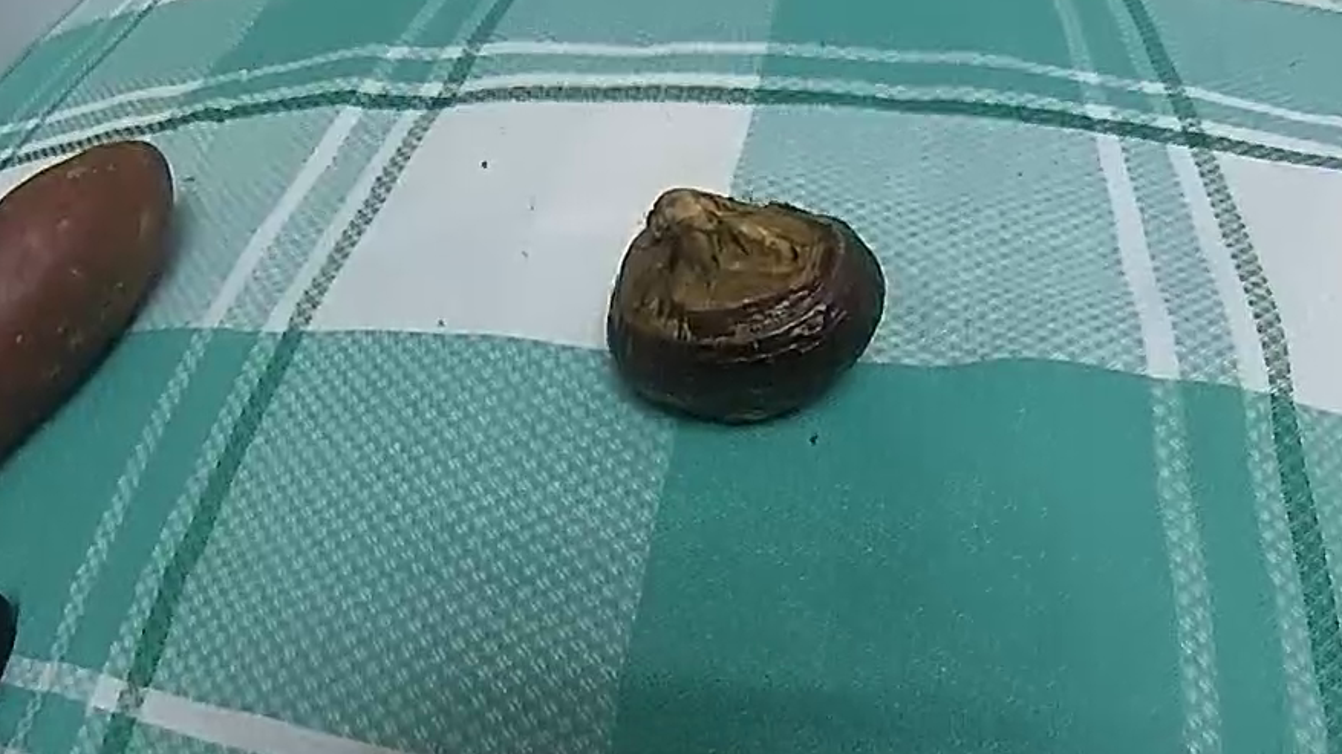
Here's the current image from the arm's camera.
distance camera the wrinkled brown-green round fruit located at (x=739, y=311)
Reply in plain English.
Depth: 5in.
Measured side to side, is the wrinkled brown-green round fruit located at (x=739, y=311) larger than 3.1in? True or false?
False
